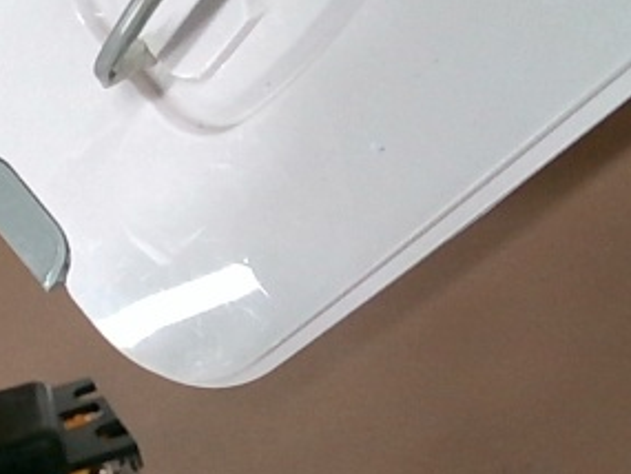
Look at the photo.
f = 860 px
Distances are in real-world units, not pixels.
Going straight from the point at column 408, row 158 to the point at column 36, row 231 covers 16.5 cm.
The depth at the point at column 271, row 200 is 30.9 cm.
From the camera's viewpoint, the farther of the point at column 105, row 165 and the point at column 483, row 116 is the point at column 105, row 165.
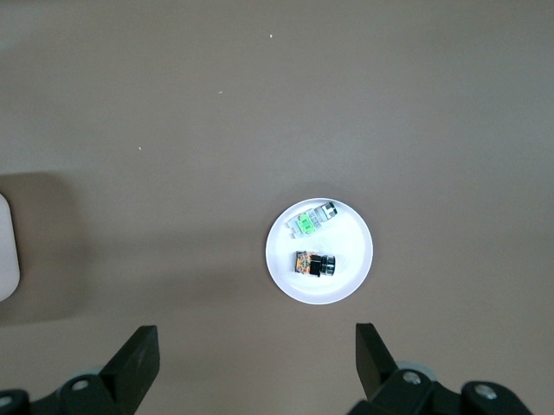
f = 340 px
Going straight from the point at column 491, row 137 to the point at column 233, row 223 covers 48.2 cm.
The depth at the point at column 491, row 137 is 59.0 cm.
